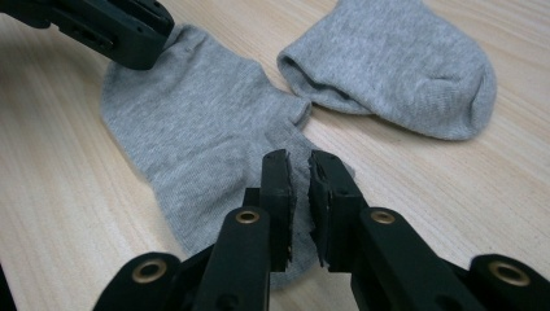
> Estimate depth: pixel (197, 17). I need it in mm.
186
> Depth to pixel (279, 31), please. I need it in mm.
174
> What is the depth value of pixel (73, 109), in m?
0.153
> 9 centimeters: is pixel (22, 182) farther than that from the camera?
Yes.
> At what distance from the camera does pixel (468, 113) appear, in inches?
4.9
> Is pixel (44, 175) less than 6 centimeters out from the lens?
No.
